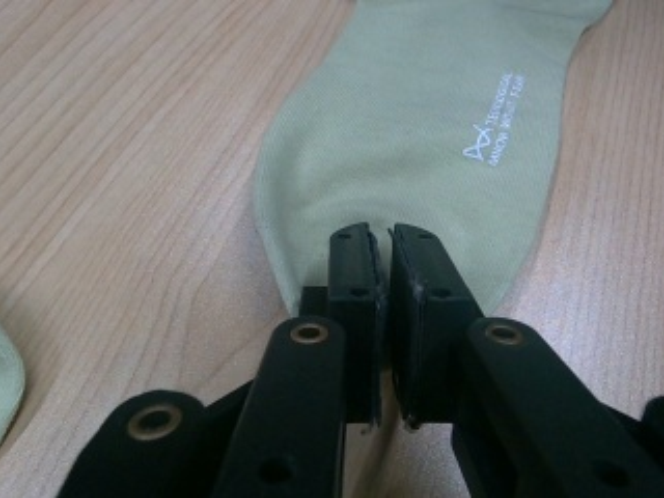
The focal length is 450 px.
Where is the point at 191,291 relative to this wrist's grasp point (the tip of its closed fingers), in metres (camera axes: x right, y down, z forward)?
(-0.047, 0.003, 0.002)

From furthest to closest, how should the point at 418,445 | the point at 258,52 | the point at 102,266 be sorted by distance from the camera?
1. the point at 258,52
2. the point at 102,266
3. the point at 418,445

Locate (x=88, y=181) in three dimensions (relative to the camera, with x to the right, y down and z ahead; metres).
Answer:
(-0.072, -0.020, 0.133)

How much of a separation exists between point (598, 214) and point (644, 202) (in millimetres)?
15

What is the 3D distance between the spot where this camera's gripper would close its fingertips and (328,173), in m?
0.03

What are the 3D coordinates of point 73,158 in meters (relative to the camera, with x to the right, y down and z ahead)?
(-0.078, -0.027, 0.137)

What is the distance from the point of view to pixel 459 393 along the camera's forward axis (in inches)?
2.88

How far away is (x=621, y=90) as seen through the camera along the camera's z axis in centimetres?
14.5

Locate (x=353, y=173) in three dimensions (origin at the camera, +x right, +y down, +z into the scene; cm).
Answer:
(0.6, -1.9, 11.5)

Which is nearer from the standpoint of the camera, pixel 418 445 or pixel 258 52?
pixel 418 445

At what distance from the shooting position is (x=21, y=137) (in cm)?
14.2

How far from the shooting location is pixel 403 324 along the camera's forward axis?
8.1cm

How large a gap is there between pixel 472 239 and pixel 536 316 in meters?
0.03

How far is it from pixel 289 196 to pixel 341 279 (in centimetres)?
3.6

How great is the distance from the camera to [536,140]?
0.12m

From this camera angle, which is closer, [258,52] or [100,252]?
[100,252]

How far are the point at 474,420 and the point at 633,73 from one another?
0.14 metres

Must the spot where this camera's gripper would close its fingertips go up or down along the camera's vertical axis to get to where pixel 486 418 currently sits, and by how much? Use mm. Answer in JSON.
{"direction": "down", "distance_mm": 17}

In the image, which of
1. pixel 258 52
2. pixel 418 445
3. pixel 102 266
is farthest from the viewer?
pixel 258 52

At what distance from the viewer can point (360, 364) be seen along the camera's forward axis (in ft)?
0.25

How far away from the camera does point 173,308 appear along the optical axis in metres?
0.11

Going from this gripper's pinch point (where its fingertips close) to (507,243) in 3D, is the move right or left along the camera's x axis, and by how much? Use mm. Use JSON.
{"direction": "right", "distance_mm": 29}

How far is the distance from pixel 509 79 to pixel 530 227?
0.06 meters

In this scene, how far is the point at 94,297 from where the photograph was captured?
0.12m

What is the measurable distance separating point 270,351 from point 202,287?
5.5 cm

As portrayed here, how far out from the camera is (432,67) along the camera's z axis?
144mm

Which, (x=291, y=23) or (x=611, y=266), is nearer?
(x=611, y=266)
